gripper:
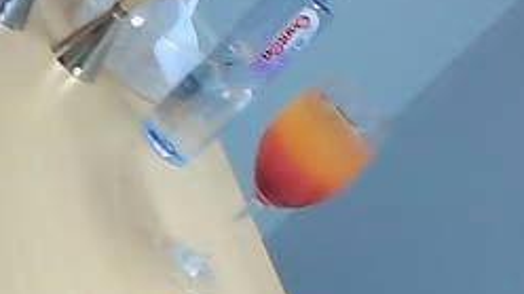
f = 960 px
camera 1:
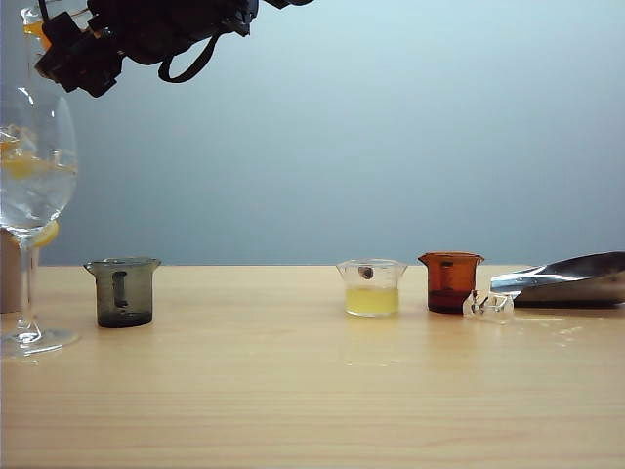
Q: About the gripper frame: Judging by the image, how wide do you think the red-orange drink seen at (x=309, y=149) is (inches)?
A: The red-orange drink seen at (x=309, y=149): about 3.6 inches.
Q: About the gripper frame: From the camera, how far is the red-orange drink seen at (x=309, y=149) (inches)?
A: Roughly 28.7 inches from the viewpoint.
